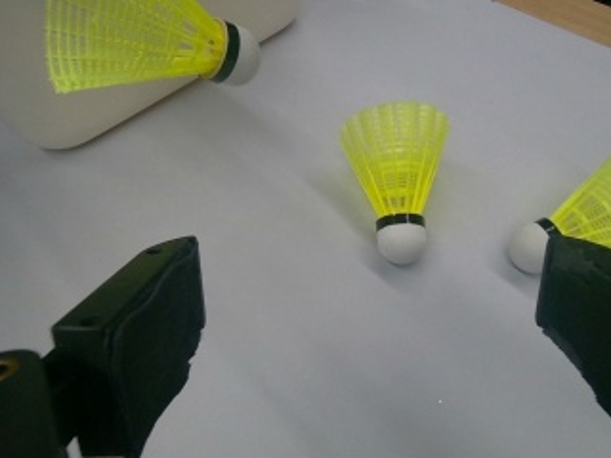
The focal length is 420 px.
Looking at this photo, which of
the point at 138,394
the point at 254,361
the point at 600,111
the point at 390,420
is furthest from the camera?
the point at 600,111

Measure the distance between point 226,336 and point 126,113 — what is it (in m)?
0.18

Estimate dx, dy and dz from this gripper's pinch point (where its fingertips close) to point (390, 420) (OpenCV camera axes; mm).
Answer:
(22, 81, 74)

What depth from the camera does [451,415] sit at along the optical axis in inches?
7.25

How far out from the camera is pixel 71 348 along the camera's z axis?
0.06m

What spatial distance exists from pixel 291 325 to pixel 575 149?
21.8 cm

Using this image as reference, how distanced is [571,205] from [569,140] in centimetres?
8.8

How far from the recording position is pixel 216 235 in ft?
0.82

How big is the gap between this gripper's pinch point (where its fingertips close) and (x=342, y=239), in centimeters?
12.9

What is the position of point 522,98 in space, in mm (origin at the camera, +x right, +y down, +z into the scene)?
(159, -96, 293)

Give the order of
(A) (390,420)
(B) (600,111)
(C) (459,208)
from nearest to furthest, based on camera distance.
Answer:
(A) (390,420) → (C) (459,208) → (B) (600,111)

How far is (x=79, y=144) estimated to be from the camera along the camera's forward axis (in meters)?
0.30

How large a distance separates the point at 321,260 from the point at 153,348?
164 millimetres

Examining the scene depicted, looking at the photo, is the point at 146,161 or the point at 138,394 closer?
the point at 138,394

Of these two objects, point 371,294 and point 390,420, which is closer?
point 390,420

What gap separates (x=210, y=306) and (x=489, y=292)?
5.85 inches

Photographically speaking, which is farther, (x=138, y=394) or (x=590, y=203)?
(x=590, y=203)

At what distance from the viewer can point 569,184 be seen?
24.7 cm

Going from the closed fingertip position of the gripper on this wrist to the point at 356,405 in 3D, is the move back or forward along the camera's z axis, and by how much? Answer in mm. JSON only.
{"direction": "forward", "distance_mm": 79}

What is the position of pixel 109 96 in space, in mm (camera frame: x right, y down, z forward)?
(-129, -88, 284)

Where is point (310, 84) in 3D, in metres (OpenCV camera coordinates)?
(0.004, -0.111, 0.320)

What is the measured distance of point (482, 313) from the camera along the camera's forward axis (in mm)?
208

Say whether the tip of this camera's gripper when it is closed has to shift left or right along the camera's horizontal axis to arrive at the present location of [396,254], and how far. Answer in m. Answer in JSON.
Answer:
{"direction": "right", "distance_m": 0.031}

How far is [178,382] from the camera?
83mm

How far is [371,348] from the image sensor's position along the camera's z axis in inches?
8.05

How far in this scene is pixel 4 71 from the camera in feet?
0.78
